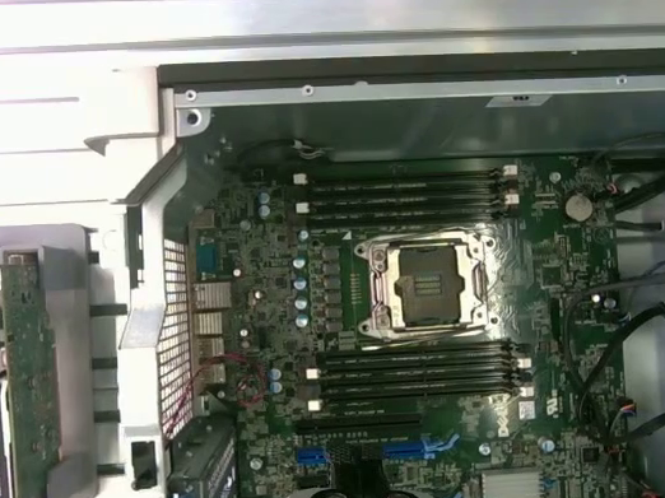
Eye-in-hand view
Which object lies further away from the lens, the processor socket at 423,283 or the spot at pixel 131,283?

The processor socket at 423,283

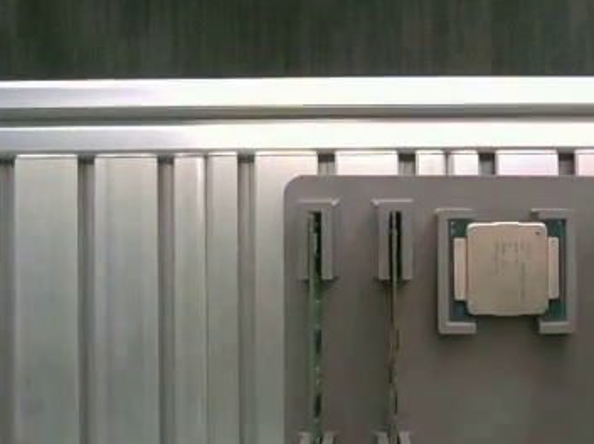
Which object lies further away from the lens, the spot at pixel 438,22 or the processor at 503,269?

The spot at pixel 438,22

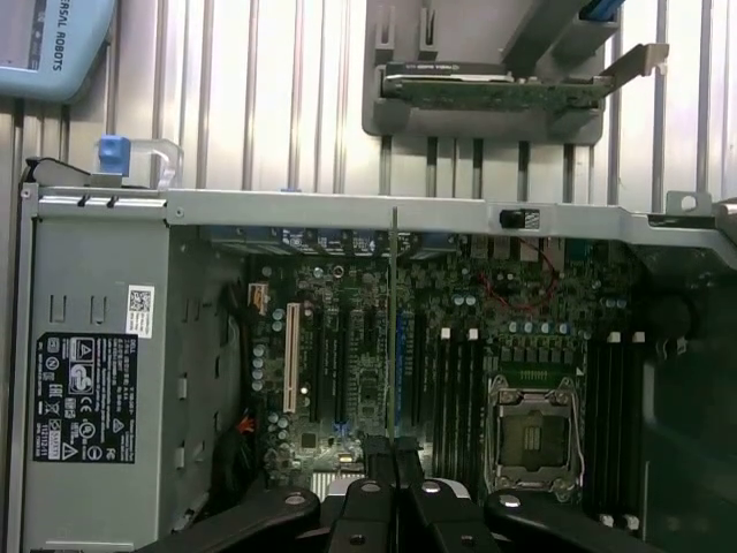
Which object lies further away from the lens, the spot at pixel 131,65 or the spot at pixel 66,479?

The spot at pixel 131,65

